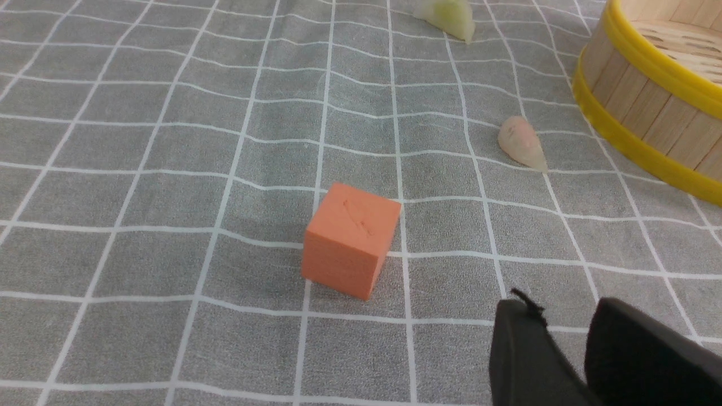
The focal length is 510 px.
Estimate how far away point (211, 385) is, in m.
0.197
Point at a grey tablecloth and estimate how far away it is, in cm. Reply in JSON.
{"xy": [141, 168], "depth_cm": 27.3}
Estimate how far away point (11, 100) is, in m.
0.299
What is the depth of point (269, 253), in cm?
24.5
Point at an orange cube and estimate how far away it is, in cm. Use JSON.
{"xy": [350, 239], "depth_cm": 21.0}
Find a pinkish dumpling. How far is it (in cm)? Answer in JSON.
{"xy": [522, 144], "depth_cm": 33.4}
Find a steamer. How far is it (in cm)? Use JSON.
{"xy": [649, 106], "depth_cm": 32.6}
